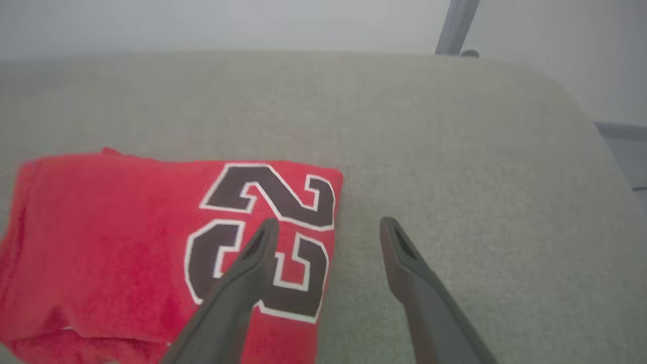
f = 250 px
camera to the surface at x=229, y=175 distance pls
Report lengths in centimetres. Answer: 17.0
How far does the camera sit from the surface at x=480, y=241 (centimetres)? Answer: 18.9
For the surface at x=583, y=313 and the surface at x=223, y=152, whose distance to the camera is larger? Answer: surface at x=223, y=152
What's the distance from my viewpoint to the surface at x=119, y=94 (centimetres)? Answer: 32.1
Please tell me the depth of the surface at x=522, y=105 as seen from the camera. Report lengths in centimetres. Answer: 28.7
Give me the range from the camera to the surface at x=137, y=13. Report lengths in centimetres. Answer: 47.6
